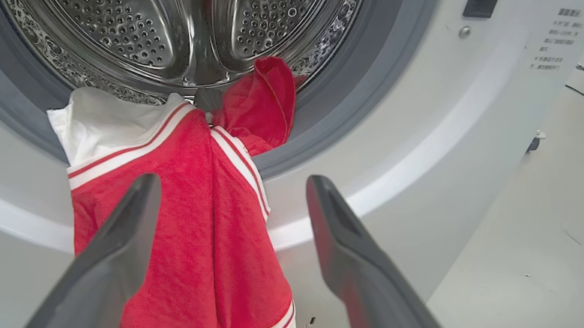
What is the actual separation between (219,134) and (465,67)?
0.192 meters

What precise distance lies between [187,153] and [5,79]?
0.137m

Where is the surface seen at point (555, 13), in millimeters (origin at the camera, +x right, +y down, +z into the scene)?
(179, -103, 266)

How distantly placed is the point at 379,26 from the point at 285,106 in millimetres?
90

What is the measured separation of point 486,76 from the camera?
29.5cm

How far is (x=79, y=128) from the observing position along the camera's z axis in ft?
0.816

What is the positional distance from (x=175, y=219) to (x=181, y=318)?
0.090 m

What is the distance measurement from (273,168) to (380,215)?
4.47 inches

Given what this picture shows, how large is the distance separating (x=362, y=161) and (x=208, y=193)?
0.140m

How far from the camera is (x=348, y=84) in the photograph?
0.969ft

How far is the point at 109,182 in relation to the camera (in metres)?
0.259

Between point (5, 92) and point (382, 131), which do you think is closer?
point (5, 92)

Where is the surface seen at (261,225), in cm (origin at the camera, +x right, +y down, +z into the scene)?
(-2.5, 4.9, 29.5)

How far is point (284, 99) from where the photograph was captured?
29.5 centimetres

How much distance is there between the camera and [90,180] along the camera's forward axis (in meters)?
0.254

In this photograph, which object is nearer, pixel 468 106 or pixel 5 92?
pixel 5 92

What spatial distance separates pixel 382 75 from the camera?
0.290 meters

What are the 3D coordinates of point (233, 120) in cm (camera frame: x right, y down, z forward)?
(-4.7, -3.5, 29.1)

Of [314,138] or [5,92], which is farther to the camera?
[314,138]

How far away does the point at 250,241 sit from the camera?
0.297 meters

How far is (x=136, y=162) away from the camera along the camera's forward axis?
0.266m
